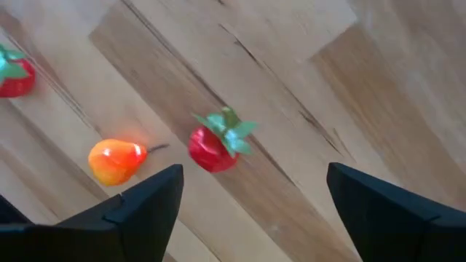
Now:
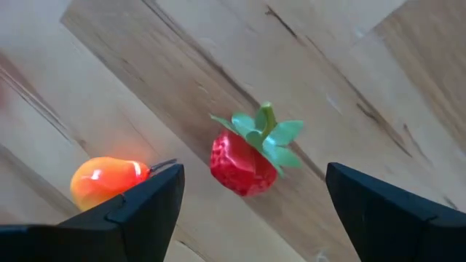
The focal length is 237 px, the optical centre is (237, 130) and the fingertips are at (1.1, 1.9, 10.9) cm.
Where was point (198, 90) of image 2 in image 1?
[185, 94]
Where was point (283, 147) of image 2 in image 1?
[241, 139]
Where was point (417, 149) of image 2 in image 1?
[343, 147]
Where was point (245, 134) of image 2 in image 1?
[212, 128]
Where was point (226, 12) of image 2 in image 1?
[206, 40]
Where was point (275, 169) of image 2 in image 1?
[234, 154]
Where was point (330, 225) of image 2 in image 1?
[281, 201]
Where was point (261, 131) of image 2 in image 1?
[225, 127]
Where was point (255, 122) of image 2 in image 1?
[223, 120]
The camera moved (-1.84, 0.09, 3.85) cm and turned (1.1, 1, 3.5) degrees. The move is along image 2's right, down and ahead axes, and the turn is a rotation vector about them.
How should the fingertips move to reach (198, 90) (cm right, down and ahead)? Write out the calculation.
Match in image 1: (185, 94)
Lens distortion: small
With the camera's turn undone = (185, 94) rotated by (-1.1, -1, -3.5) degrees = (179, 102)
Disparity in x = 179 - 198 = -19 px
Pixels from centre = 179 - 237 = -58 px
Depth = (focal length * move right - pixels from centre * move ahead) / disparity = (237 * (-1.84) - (-58) * 3.85) / (-19) = (-436.08 - (-223.3)) / (-19) = -212.78 / (-19) = 11.2 cm
Right of the camera = (x - centre x) * depth / focal length = (198 - 237) * 11.2 / 237 = -1.8 cm
Down from the camera = (y - centre y) * depth / focal length = (90 - 130) * 11.2 / 237 = -1.9 cm
From the fingertips = (right, down, depth) - fingertips = (-1.8, -1.9, 11.2) - (1.1, 1.9, 10.9) = (-2.9, -3.8, 0.3) cm
Between the fingers? no
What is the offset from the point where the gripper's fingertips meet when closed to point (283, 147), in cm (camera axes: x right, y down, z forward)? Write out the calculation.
Match in image 1: (241, 139)
Lens distortion: small
With the camera's turn undone = (241, 139) rotated by (-1.1, -1, -3.5) degrees = (238, 143)
Disparity in x = 238 - 283 = -45 px
Pixels from centre = 238 - 237 = 1 px
Depth = (focal length * move right - pixels from centre * move ahead) / disparity = (237 * (-1.84) - 1 * 3.85) / (-45) = (-436.08 - 3.85) / (-45) = -439.93 / (-45) = 9.8 cm
Right of the camera = (x - centre x) * depth / focal length = (283 - 237) * 9.8 / 237 = 1.9 cm
Down from the camera = (y - centre y) * depth / focal length = (147 - 130) * 9.8 / 237 = 0.7 cm
From the fingertips = (right, down, depth) - fingertips = (1.9, 0.7, 9.8) - (1.1, 1.9, 10.9) = (0.8, -1.2, -1.1) cm
Between the fingers? maybe
